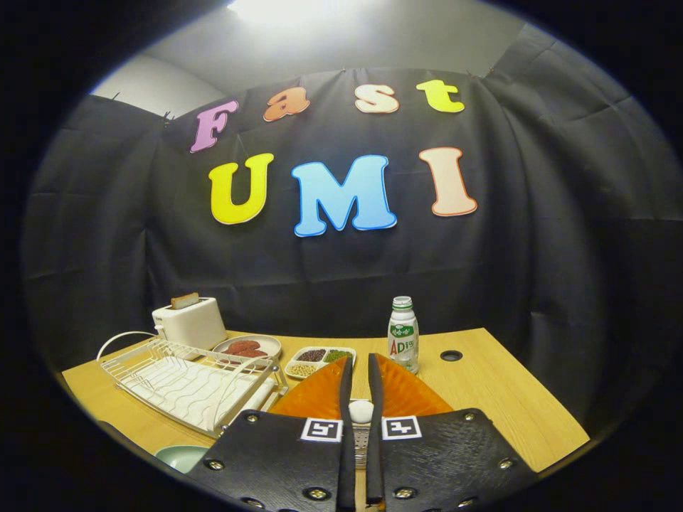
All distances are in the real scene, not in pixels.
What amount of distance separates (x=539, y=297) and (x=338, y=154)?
0.902 metres

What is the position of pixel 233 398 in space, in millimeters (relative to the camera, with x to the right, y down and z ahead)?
(-209, 294, 317)

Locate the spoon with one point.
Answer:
[361, 411]

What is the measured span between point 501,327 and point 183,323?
1.006m

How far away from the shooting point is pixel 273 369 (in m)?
0.368

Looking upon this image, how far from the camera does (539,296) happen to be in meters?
0.557

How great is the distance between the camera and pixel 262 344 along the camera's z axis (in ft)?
1.981

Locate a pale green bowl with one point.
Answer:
[181,456]

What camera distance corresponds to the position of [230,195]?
2.672 ft

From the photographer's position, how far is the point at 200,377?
38.6cm

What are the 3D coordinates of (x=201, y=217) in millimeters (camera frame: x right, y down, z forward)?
(-576, -186, 822)

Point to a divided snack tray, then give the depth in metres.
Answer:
(318, 359), 0.496 metres

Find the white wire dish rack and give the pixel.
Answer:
(186, 384)

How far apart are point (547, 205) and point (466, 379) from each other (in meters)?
0.669

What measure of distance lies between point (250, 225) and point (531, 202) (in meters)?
1.008

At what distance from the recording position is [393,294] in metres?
0.731

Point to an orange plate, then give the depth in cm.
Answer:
[318, 395], 8.9 cm

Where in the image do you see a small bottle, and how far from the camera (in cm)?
(403,340), 39.0 cm

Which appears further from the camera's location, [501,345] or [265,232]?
[265,232]

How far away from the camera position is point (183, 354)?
45.2 centimetres

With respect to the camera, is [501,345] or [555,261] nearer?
[501,345]

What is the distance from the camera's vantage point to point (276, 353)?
523 mm

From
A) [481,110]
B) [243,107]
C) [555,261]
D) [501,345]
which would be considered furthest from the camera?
[243,107]
